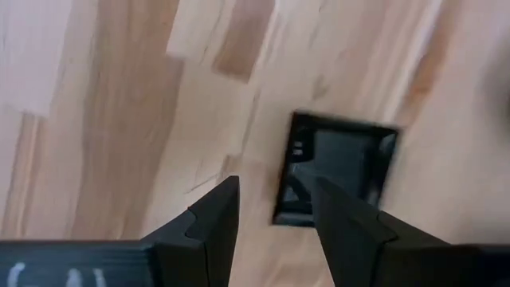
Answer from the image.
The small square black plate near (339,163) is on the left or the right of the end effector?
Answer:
Right.
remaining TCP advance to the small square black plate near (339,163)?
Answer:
4.1 centimeters.
